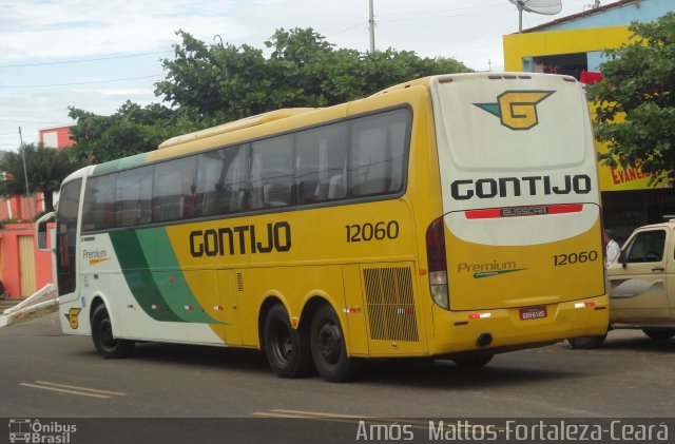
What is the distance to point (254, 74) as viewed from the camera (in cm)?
2777

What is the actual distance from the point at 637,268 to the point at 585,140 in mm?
3829

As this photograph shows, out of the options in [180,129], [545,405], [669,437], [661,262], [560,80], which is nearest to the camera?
[669,437]

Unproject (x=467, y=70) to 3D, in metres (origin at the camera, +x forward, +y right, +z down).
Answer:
(31.08, 3.67, -4.28)

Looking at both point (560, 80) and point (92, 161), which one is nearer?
point (560, 80)

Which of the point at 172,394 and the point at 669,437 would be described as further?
the point at 172,394

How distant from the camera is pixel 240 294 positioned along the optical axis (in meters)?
15.1

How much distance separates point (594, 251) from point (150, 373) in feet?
22.8

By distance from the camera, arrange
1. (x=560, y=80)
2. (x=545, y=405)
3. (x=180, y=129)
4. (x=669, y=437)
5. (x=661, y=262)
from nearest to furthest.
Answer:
(x=669, y=437) < (x=545, y=405) < (x=560, y=80) < (x=661, y=262) < (x=180, y=129)

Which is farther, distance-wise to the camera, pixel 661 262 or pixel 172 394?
pixel 661 262

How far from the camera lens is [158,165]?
56.0 feet

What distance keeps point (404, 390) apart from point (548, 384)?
1.57 meters

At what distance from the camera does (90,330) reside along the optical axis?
1977 centimetres

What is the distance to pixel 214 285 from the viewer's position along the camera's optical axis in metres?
15.8

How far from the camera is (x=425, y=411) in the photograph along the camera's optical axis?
400 inches

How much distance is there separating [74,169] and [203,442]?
43.7 m

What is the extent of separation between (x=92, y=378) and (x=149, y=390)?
2399mm

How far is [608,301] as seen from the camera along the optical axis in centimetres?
1252

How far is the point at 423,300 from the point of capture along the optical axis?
1160 cm

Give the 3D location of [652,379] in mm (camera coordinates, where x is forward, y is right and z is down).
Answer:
(12078, 3446, 1720)

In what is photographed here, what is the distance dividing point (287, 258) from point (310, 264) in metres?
0.57

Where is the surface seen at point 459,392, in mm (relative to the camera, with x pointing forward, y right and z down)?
(11664, 1288, 1806)

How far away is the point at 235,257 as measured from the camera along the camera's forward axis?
15125mm
